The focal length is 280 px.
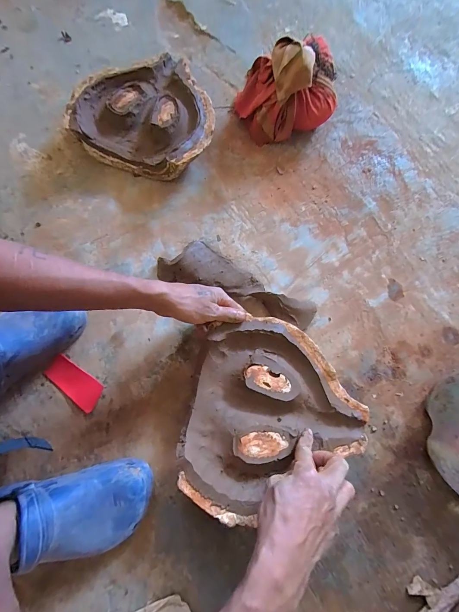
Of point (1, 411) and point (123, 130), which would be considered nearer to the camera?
point (1, 411)

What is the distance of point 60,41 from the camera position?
0.638 metres

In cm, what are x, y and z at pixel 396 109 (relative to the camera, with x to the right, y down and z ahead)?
(35.9, -42.2, 60.0)

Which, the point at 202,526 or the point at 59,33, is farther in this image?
the point at 59,33

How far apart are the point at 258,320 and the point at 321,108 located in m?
0.424

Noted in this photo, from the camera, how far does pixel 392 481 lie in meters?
0.442

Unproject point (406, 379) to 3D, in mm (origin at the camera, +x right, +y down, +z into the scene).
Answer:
(303, 126, 480)

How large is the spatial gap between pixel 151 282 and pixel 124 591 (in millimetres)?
448

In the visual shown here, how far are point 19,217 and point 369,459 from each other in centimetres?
76.6

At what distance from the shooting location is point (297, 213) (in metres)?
0.550

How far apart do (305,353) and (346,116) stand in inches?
20.56

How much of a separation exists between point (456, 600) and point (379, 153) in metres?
0.754

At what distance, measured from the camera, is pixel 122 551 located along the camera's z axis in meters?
0.412

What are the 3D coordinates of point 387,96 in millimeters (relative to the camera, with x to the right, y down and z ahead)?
(343, -453, 606)

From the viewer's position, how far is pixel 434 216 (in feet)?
1.790

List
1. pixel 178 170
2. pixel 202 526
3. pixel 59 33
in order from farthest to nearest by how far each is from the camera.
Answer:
pixel 59 33, pixel 178 170, pixel 202 526

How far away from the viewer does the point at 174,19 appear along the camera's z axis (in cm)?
65.0

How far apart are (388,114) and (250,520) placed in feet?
2.603

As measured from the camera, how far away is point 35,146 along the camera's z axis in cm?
58.6

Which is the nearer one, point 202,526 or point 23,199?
point 202,526

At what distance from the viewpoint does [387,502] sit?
0.435 metres

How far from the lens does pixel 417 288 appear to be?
0.515 m

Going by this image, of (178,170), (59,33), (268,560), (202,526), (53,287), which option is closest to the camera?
(268,560)
